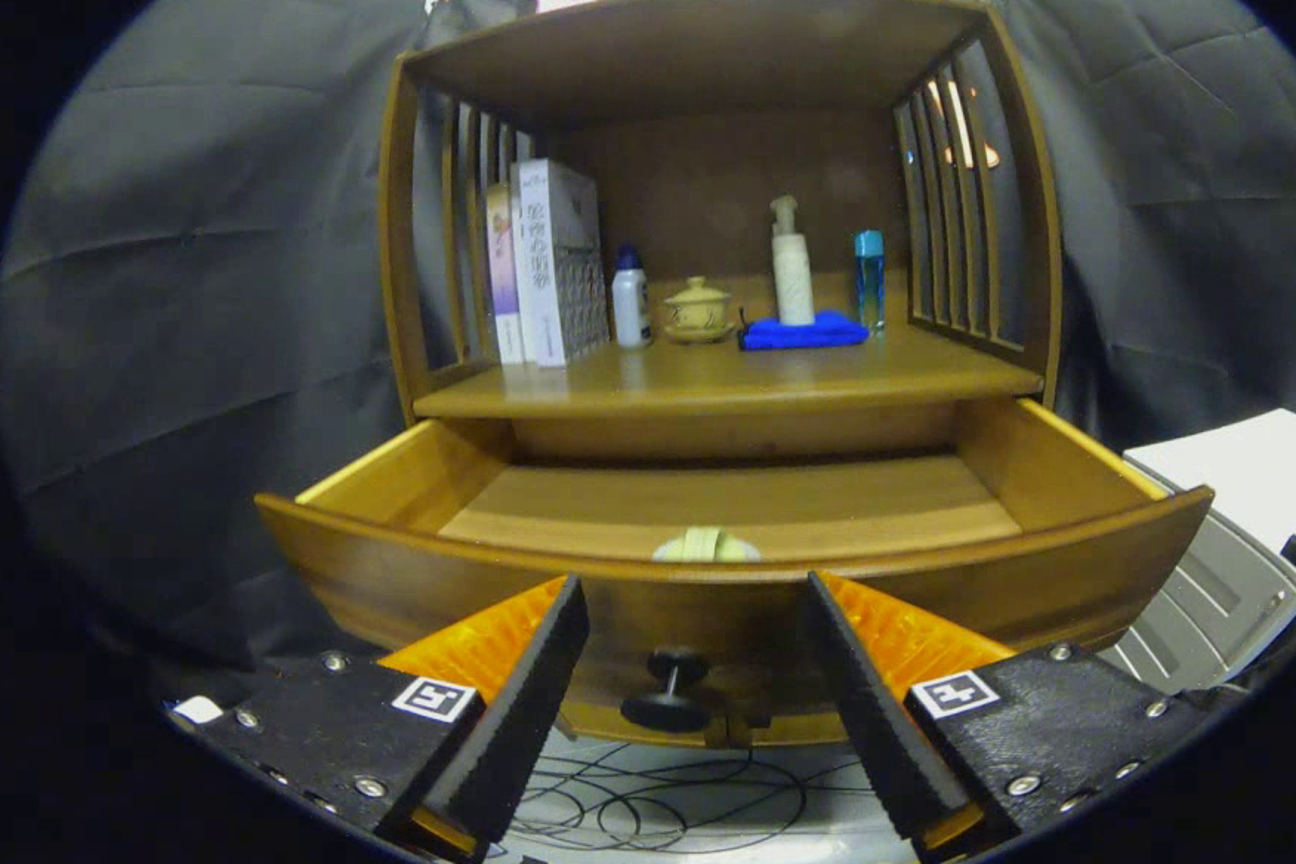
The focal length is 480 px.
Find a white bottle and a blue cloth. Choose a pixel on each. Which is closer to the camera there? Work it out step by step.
White bottle: pixel (786, 243), depth ≈ 56.4 cm
Blue cloth: pixel (832, 332), depth ≈ 50.5 cm
Compare the depths: 50.5 < 56.4
Answer: blue cloth
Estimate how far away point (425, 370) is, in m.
0.396
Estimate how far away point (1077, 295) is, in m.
0.947
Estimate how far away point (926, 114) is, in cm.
44.1
